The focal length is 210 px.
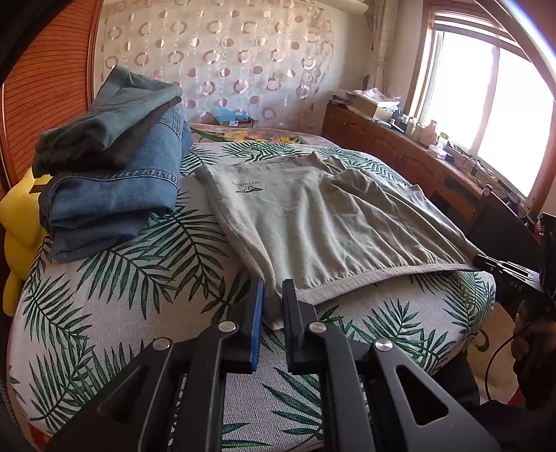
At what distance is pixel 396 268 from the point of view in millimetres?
187

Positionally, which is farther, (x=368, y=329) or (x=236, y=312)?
(x=368, y=329)

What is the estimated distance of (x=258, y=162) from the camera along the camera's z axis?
33.2 cm

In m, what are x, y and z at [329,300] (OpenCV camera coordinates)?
(0.047, 0.055, 0.168)

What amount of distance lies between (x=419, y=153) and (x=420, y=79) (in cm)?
91.2

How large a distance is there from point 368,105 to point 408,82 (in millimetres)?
528

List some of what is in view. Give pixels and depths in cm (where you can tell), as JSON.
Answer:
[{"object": "yellow plush toy", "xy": [20, 223]}, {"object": "wooden slatted headboard", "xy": [45, 90]}, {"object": "bed", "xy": [114, 278], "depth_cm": 14.1}]

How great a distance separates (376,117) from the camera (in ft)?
4.77

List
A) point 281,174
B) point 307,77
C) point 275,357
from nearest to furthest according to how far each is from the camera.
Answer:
point 275,357
point 281,174
point 307,77

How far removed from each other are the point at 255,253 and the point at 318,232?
0.274ft

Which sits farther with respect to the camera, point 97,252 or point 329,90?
point 329,90

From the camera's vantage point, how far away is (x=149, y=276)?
15.3cm

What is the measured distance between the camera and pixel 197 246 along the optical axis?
0.615 ft

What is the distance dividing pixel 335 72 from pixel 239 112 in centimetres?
109.4

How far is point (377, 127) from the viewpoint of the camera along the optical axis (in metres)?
1.40

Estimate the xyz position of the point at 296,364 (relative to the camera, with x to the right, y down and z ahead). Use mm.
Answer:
(8, 45, 64)

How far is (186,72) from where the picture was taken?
1355 millimetres

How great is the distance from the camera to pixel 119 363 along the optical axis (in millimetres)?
97
